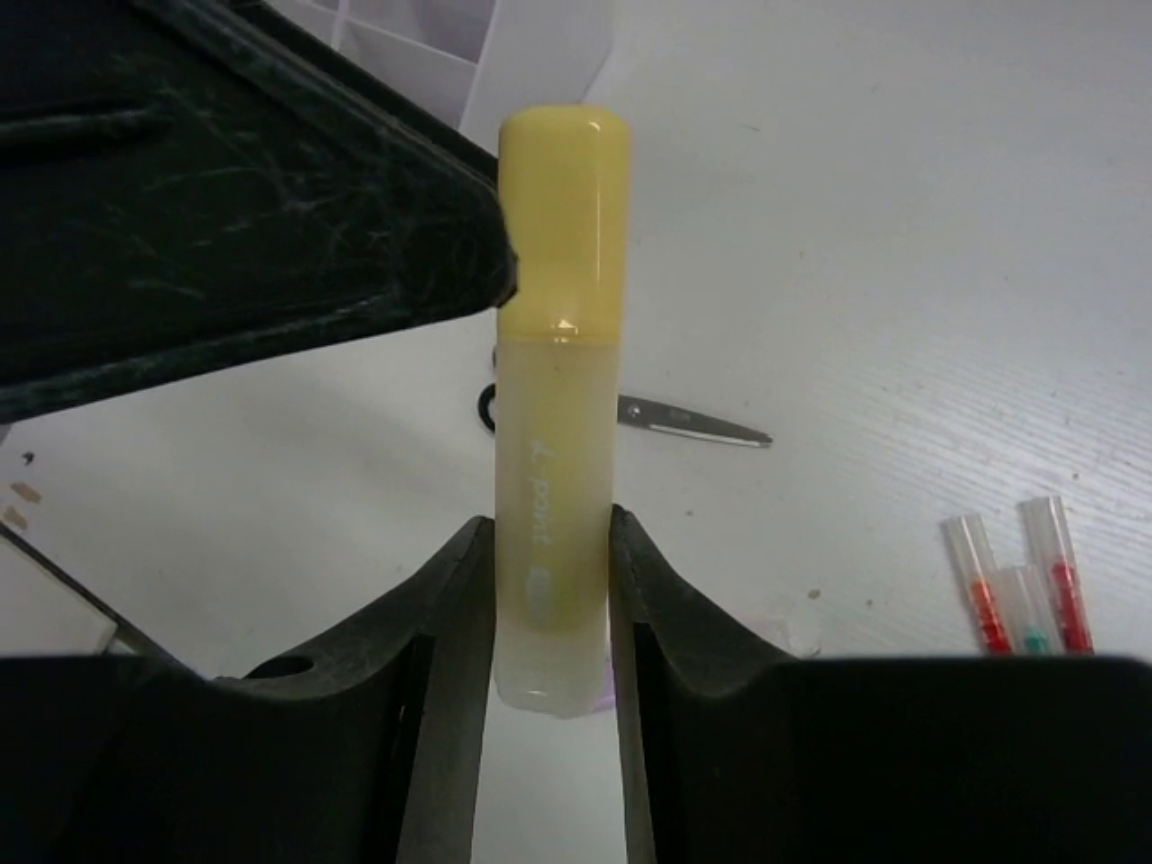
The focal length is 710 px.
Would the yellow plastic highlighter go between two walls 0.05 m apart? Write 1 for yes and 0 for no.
1

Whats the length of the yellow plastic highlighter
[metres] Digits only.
0.118

